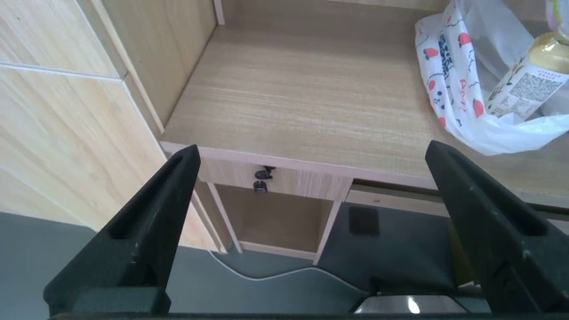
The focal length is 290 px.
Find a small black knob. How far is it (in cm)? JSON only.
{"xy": [260, 186], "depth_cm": 50.1}
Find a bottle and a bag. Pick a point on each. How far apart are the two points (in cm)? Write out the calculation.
Bottle: at (538, 76), depth: about 38.9 cm
Bag: at (478, 26), depth: about 53.2 cm
Offset in the image plane: about 13.8 cm
Depth offset = 53.2 - 38.9 = 14.3 cm
Straight-line distance = sqrt(offset in the image plane^2 + depth offset^2) = sqrt(13.8^2 + 14.3^2) = 19.9 cm
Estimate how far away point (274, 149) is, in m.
0.444
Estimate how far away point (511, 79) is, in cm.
41.7
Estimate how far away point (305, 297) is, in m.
0.969
